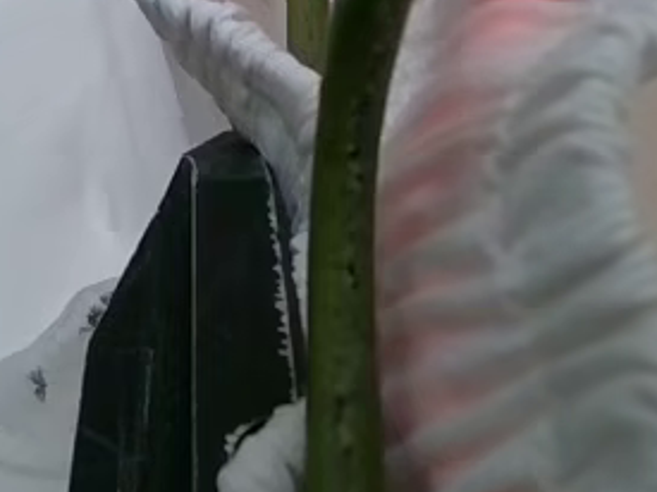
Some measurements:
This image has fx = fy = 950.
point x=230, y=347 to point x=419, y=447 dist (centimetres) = 1.8
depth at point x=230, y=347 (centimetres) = 7.5
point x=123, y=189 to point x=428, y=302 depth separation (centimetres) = 8.6
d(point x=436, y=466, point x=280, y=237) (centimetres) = 2.2
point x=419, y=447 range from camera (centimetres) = 8.2
